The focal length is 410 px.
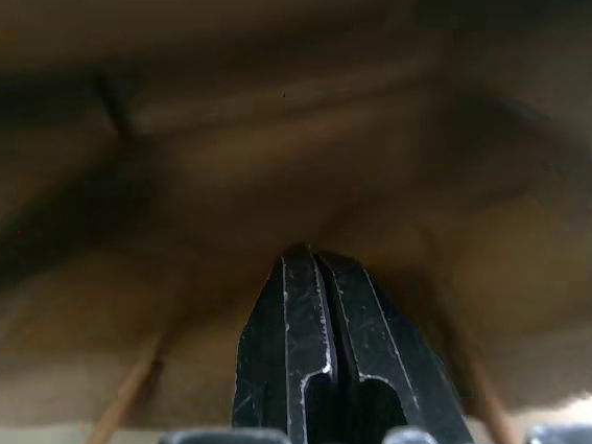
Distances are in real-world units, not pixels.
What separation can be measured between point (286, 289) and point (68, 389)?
0.054 metres

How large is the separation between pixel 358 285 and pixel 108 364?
5.8cm

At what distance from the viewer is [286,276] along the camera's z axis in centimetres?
7.6

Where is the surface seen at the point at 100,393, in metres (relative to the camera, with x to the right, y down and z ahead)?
(-0.041, 0.036, 0.085)

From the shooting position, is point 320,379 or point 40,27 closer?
point 320,379

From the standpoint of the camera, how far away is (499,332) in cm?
8.3

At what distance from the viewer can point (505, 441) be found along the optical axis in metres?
0.071

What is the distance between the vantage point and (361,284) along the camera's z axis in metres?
0.076

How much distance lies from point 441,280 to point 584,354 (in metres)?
0.029

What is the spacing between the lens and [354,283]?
76 mm

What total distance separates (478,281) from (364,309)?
0.121 ft

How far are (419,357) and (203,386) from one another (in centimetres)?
4.5

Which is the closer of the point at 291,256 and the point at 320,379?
the point at 320,379

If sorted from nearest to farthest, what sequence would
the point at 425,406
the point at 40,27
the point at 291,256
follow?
the point at 425,406 < the point at 291,256 < the point at 40,27

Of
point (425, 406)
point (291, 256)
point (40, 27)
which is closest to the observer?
point (425, 406)

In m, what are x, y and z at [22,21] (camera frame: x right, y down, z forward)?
(-0.079, -0.058, 0.114)

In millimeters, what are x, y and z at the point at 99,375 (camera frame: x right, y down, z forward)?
(-43, 33, 88)

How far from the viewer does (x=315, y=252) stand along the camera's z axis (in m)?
0.089

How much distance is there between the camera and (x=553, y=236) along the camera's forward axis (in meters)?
0.097

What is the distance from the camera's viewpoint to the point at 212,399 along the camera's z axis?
8.3 cm

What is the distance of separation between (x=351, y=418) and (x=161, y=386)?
4.2 cm

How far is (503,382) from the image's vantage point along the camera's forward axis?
76 mm

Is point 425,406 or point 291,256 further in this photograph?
point 291,256
